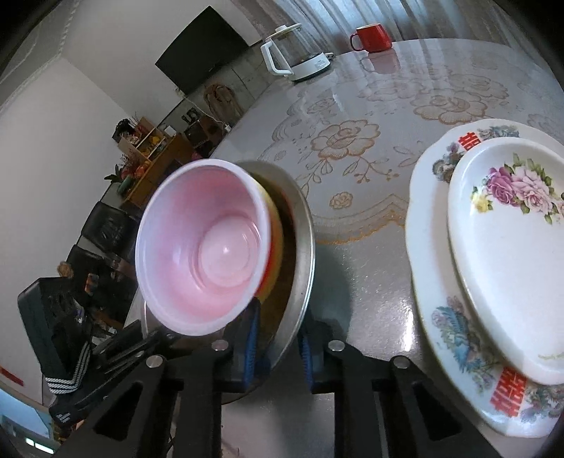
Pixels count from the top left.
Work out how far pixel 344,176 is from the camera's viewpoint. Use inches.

Pixel 344,176 sits about 7.6 in away.

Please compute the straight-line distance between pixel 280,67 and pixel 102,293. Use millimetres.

It's about 2361 mm.

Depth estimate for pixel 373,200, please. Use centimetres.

16.0 cm.

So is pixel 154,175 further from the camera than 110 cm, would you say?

Yes

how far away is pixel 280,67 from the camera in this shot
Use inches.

The depth is 17.1 in.

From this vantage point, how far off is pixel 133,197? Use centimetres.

I'd say 207.9 cm.

